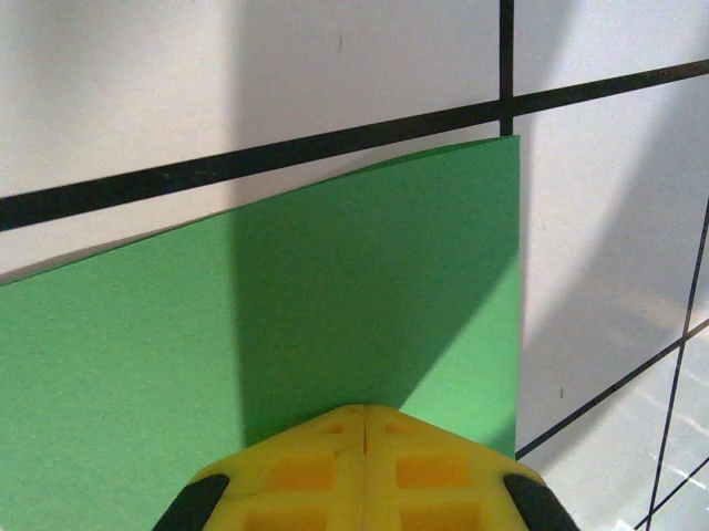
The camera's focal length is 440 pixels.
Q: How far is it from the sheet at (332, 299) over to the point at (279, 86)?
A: Looks like 1.4 inches.
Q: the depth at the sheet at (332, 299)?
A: It's roughly 3.1 inches from the lens.
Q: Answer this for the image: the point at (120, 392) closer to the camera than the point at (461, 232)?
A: Yep
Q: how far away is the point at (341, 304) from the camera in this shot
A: 3.1 inches, roughly.
